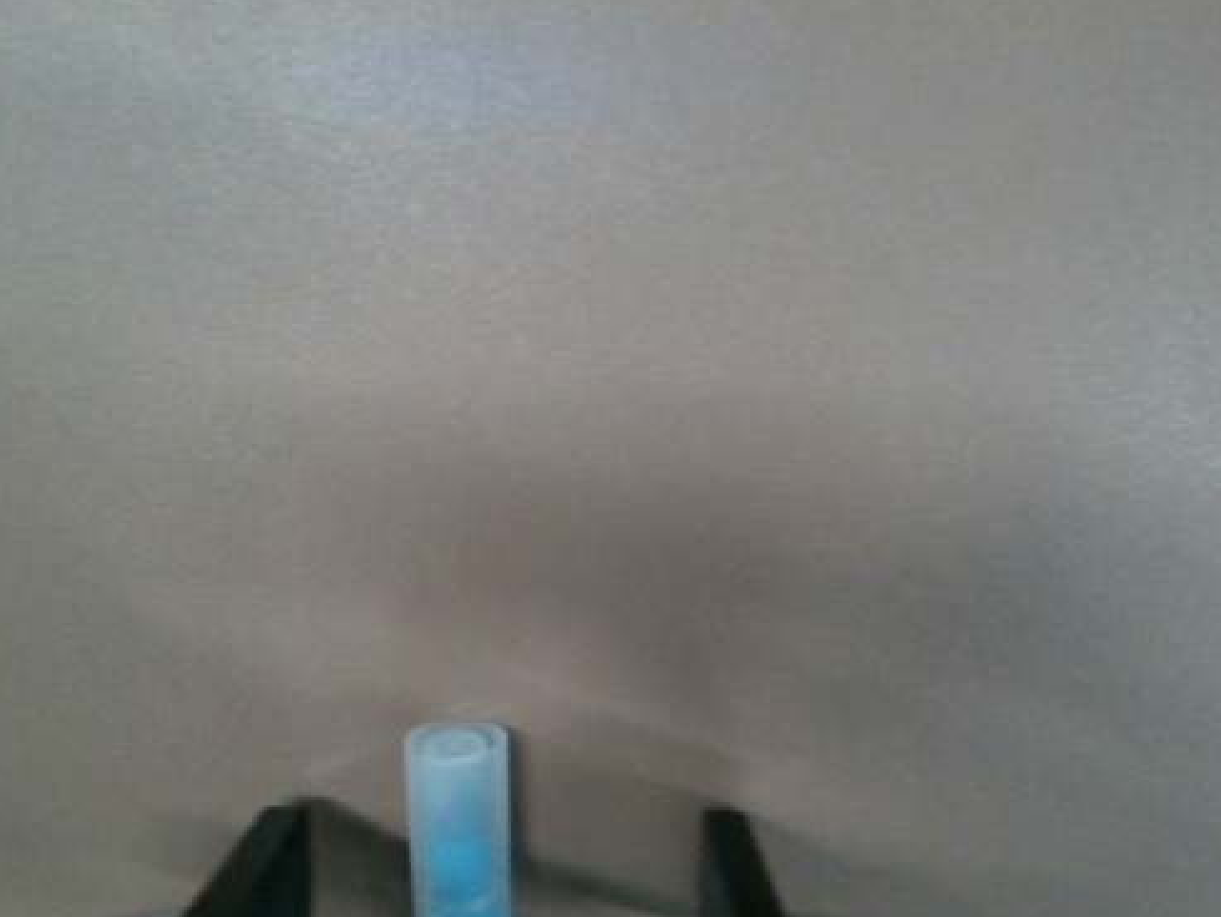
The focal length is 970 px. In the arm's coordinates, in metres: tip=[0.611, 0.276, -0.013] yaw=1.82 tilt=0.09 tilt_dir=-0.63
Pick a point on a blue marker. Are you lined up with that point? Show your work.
Blue marker: at (464, 905)
Spot straight below the gripper: (513, 858)
Error right in the picture ≈ -0.006 m
Error up in the picture ≈ 0.001 m
Picture right, in the arm's axes = (cos(yaw), sin(yaw)) = (cos(1.82), sin(1.82)) = (-0.247, 0.969)
Picture up, in the arm's axes = (-sin(yaw), cos(yaw)) = (-0.969, -0.247)
Move = error right × picture right + error up × picture up = -0.006 × (-0.247, 0.969) + 0.001 × (-0.969, -0.247) = (0.001, -0.006) m
Goal = tip + move = (0.611, 0.276) + (0.001, -0.006) = (0.612, 0.270) m
Length of the move = √(0.001² + (-0.006)²) = 0.006 m
Lined up (within 0.02 m)? 0.006 < 0.02, so yes
